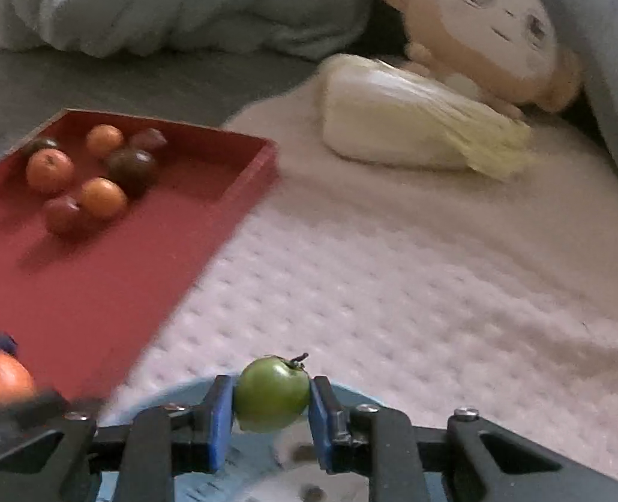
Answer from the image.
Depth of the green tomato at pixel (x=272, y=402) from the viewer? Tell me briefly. I'd estimate 13.2 cm.
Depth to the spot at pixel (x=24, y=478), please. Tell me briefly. I'd estimate 5.5 cm.
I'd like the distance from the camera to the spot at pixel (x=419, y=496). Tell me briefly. The spot at pixel (x=419, y=496) sits about 6.2 cm away.
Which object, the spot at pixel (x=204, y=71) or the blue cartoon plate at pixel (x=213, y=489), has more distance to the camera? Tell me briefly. The spot at pixel (x=204, y=71).
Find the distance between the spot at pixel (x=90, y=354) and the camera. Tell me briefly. It's 23.8 cm away.
